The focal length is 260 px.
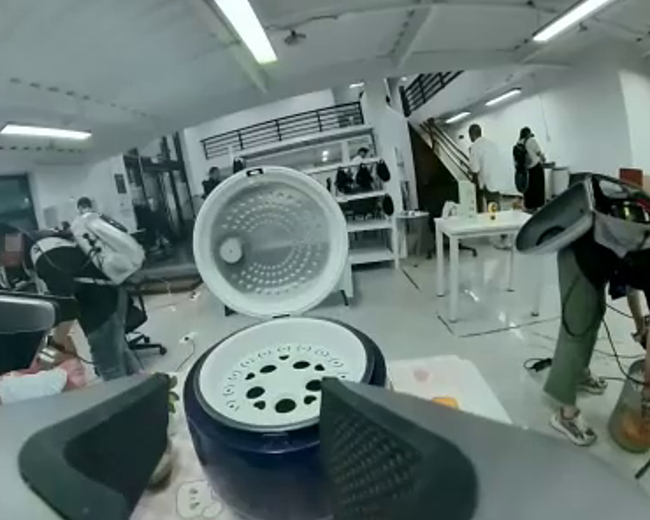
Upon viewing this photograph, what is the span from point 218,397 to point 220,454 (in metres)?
0.083

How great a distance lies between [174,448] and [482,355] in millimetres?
1946

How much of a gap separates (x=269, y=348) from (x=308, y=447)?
8.68 inches

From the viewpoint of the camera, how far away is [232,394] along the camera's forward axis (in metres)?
0.326

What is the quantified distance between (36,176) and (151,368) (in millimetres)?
3912

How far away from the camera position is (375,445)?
0.070m

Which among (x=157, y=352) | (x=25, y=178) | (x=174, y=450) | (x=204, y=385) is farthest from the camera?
(x=25, y=178)

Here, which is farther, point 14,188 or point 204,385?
point 14,188

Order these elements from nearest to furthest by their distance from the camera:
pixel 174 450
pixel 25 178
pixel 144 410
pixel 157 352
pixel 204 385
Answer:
pixel 144 410 → pixel 204 385 → pixel 174 450 → pixel 157 352 → pixel 25 178

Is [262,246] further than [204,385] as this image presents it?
Yes

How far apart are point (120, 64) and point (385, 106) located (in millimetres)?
3296

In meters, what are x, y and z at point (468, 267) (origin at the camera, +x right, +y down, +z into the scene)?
(1.755, 0.101, 3.252)

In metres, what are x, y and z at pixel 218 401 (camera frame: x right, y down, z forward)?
(-0.117, 0.171, 0.277)

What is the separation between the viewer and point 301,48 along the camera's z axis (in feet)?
8.539

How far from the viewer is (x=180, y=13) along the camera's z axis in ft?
4.688

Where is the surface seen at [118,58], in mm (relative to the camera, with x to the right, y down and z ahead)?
(-1824, -1968, 1629)

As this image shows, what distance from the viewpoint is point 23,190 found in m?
2.389

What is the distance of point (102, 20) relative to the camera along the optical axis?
3.592 feet

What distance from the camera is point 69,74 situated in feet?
4.751

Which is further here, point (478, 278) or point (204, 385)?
point (478, 278)

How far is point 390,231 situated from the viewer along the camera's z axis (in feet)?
11.906

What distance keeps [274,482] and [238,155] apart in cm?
364.9

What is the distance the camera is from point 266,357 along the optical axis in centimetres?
40.9
